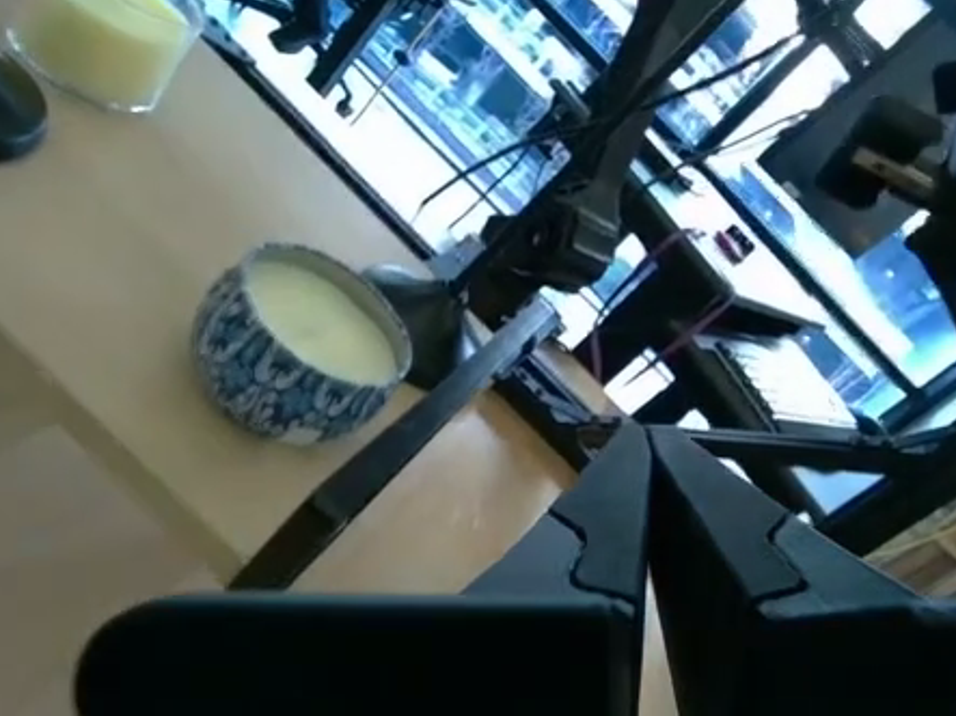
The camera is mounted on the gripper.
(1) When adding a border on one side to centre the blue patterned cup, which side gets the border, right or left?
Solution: left
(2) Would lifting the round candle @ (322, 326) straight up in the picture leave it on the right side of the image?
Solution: no
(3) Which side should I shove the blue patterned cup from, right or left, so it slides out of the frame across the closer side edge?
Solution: right
